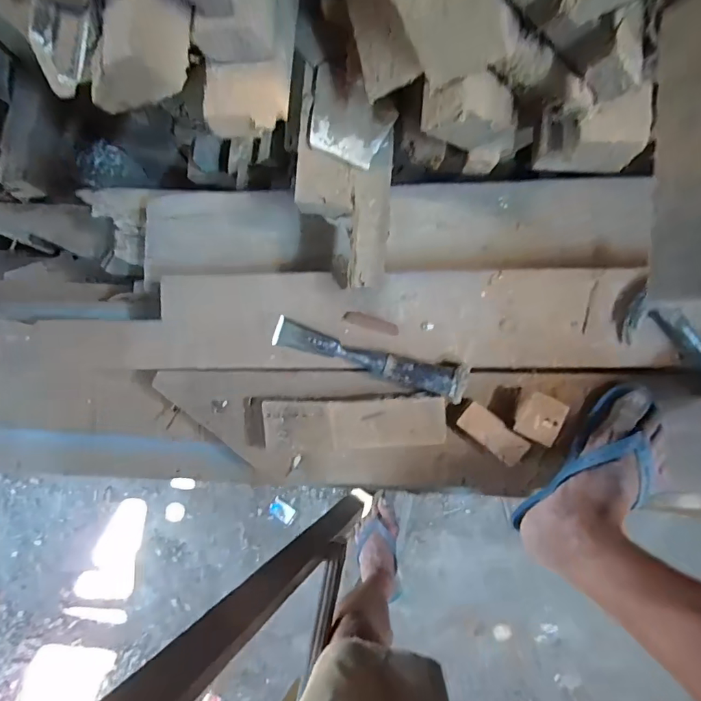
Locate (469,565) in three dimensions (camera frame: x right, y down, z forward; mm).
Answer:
(496, 891, 1958)

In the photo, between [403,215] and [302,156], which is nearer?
[302,156]

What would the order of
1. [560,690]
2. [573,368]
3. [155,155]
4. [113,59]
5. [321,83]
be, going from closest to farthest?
[113,59], [321,83], [573,368], [155,155], [560,690]

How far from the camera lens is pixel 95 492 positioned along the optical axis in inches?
79.61

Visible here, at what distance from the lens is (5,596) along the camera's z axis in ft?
6.415

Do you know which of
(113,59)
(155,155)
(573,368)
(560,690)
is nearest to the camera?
(113,59)

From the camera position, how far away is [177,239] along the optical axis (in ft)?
2.332

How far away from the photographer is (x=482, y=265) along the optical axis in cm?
70.1

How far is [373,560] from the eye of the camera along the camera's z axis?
104.4 centimetres

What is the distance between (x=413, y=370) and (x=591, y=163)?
11.60 inches

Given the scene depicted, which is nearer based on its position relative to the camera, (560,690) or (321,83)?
(321,83)

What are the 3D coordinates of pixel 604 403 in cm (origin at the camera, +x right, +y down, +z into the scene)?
(31.4, 6.6, 58.3)

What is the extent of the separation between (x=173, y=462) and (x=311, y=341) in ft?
4.897

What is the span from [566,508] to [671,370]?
0.687 ft

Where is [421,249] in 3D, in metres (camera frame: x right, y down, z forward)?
(0.107, -0.153, 0.714)

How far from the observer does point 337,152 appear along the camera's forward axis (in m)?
0.526

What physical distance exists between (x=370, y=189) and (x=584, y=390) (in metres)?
0.359

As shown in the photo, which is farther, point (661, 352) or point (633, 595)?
point (661, 352)

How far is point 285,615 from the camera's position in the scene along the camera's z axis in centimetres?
199.5

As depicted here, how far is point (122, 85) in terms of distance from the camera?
0.447 m

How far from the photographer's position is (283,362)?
1.993 feet

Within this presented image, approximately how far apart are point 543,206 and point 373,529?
31.34 inches

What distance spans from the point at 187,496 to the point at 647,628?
1804 mm
